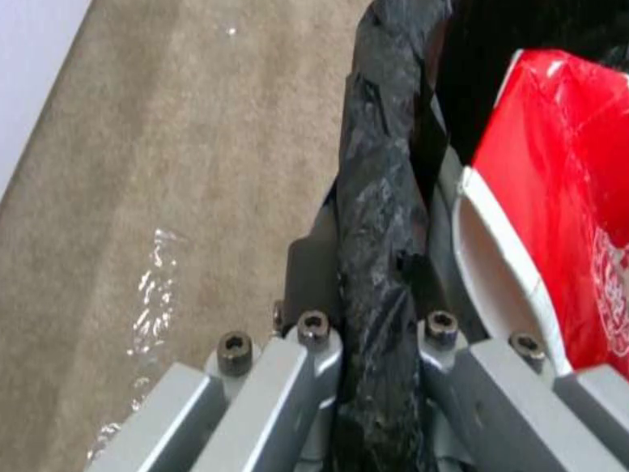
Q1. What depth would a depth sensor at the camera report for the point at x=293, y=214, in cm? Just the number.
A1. 60

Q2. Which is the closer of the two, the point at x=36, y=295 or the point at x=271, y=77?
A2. point at x=36, y=295

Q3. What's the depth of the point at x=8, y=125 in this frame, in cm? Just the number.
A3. 50

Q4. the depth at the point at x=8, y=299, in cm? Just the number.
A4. 49

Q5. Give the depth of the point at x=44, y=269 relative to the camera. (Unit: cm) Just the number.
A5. 51

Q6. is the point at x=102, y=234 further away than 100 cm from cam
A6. no

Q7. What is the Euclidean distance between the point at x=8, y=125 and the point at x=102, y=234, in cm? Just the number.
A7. 15

